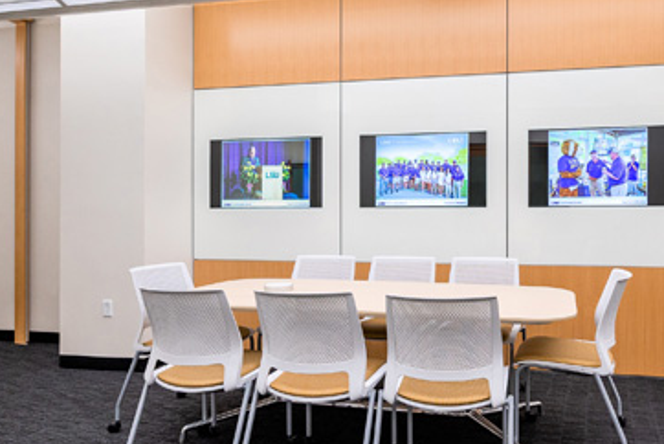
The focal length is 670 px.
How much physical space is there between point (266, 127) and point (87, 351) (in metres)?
2.46

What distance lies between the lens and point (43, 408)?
4.45 m

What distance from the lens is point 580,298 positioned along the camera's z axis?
205 inches

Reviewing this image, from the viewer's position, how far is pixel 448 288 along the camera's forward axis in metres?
4.01

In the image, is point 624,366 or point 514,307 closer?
point 514,307

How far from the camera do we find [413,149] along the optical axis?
5590 millimetres

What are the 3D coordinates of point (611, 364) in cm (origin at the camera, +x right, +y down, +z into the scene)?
(141, 72, 332)

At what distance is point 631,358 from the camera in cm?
511

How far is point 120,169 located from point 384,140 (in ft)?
7.32

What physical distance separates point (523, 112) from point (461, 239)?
114cm

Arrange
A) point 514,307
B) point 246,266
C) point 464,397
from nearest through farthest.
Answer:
point 464,397, point 514,307, point 246,266

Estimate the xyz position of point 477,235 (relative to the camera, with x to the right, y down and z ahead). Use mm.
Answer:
(1199, 113, 5437)

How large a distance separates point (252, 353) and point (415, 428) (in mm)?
1077

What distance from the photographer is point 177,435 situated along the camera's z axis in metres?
3.84

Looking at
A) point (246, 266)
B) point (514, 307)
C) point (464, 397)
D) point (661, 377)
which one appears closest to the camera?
point (464, 397)

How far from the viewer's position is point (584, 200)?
5.18 meters

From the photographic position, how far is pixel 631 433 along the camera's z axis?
379 cm

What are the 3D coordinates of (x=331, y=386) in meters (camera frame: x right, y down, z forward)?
(0.00, 0.74, 3.02)

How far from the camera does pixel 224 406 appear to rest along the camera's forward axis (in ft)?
14.4

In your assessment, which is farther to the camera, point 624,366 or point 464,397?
point 624,366

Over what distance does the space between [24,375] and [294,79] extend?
10.9 feet

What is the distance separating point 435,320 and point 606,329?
119 centimetres
